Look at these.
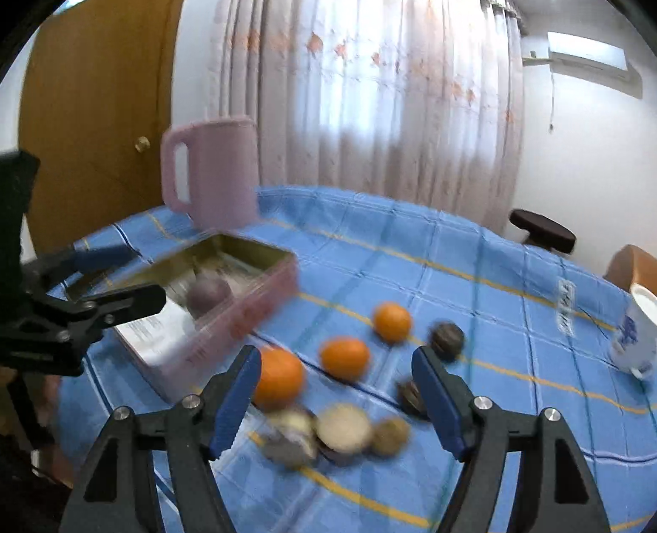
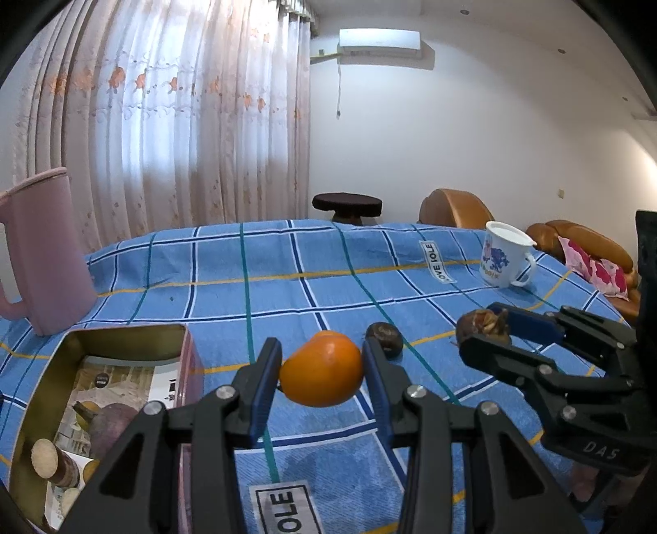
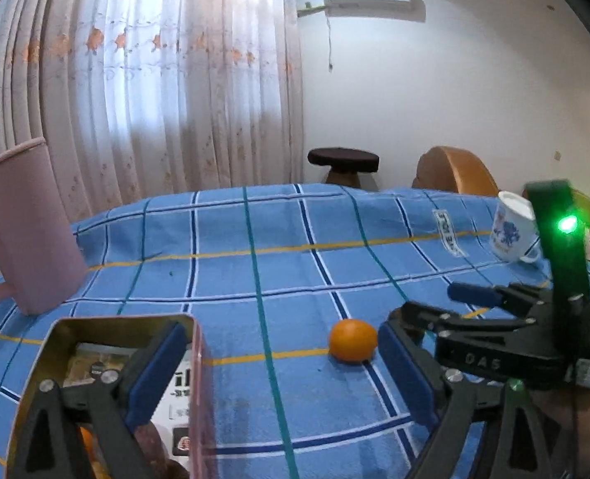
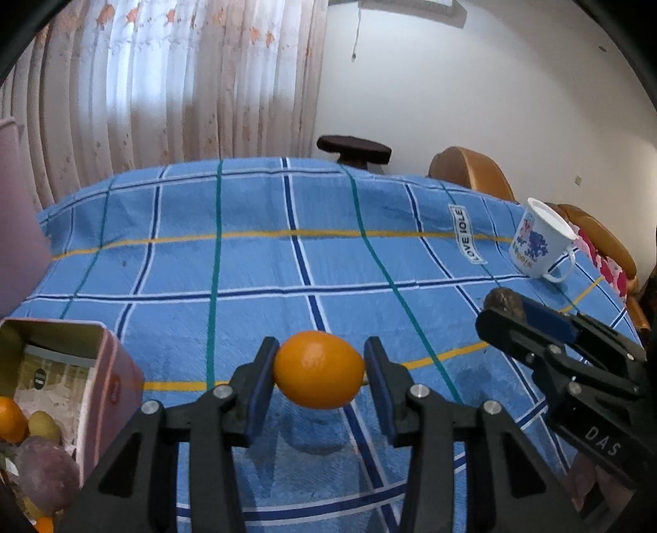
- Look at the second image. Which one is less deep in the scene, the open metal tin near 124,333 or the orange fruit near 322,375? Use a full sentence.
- Of the two, the open metal tin near 124,333 and the orange fruit near 322,375, the one nearest the camera is the orange fruit.
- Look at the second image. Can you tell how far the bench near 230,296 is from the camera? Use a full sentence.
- Measured from the camera, the bench near 230,296 is 12.1 inches away.
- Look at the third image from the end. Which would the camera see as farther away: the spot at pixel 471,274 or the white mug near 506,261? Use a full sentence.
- Of the two, the spot at pixel 471,274 and the white mug near 506,261, the farther is the spot at pixel 471,274.
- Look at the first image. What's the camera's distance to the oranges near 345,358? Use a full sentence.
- From where the picture was taken, the oranges near 345,358 are about 7.4 inches away.
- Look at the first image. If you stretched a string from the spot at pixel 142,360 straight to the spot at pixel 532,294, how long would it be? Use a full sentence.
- The spot at pixel 142,360 and the spot at pixel 532,294 sit about 17.7 inches from each other.
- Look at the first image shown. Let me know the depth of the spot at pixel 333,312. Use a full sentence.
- The camera is separated from the spot at pixel 333,312 by 10.7 inches.
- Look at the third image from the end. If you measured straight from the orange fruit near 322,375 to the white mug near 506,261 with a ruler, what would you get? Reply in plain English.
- Straight-line distance, the orange fruit near 322,375 to the white mug near 506,261: 15.9 inches.
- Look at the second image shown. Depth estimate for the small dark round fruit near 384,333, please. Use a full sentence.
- The small dark round fruit near 384,333 is at a depth of 8.9 inches.
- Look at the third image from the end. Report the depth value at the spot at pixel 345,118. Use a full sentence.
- Relative to the camera, the spot at pixel 345,118 sits at a depth of 83.9 inches.
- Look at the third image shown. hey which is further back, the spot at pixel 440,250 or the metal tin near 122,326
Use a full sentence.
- Of the spot at pixel 440,250 and the metal tin near 122,326, the camera is farther from the spot at pixel 440,250.
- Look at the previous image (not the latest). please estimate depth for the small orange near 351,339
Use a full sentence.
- The distance between the lens and the small orange near 351,339 is 7.1 inches.
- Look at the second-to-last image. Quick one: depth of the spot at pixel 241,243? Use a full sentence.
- The distance between the lens and the spot at pixel 241,243 is 13.0 inches.
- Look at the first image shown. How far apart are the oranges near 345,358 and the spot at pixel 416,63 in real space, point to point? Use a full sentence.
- The spot at pixel 416,63 lies at a distance from the oranges near 345,358 of about 59.3 inches.
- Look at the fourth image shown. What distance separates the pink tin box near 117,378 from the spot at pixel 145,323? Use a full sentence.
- Going straight from the pink tin box near 117,378 to the spot at pixel 145,323 covers 2.9 inches.
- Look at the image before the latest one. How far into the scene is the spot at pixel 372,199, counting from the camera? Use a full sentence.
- The distance between the lens and the spot at pixel 372,199 is 14.4 inches.
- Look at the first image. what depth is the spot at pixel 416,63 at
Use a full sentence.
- The estimated depth of the spot at pixel 416,63 from the camera is 40.5 inches.
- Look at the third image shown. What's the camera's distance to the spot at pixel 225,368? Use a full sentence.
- The spot at pixel 225,368 lies at roughly 7.1 inches from the camera.
